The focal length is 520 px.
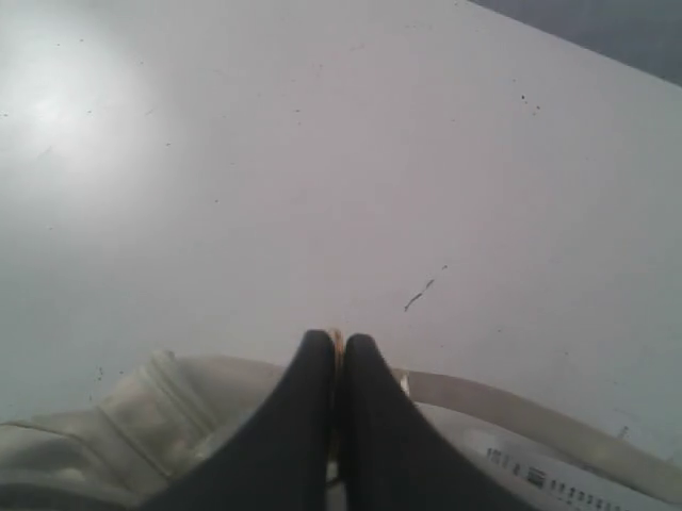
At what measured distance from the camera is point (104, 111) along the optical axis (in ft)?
1.719

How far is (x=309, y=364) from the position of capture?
9.8 cm

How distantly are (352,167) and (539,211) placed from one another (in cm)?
14.2

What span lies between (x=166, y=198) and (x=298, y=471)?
0.402 metres

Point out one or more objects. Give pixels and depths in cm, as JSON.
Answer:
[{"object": "table", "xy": [321, 160], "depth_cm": 42.4}]

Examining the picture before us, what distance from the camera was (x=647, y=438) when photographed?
10.65 inches

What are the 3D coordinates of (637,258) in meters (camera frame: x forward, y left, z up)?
(0.323, -0.182, -0.015)

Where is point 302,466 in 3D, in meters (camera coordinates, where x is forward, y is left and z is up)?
(0.068, 0.005, -0.030)

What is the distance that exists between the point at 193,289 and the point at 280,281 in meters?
0.066

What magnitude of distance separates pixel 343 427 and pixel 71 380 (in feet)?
1.073

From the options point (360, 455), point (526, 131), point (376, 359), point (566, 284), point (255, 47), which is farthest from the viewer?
point (255, 47)

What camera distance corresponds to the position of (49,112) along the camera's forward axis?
1.784 feet

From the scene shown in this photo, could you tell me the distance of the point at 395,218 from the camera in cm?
37.9

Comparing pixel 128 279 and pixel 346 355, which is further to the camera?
pixel 128 279

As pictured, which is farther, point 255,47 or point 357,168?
point 255,47

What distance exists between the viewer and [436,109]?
0.427 m

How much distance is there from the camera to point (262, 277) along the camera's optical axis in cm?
37.4

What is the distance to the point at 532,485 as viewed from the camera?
262 mm
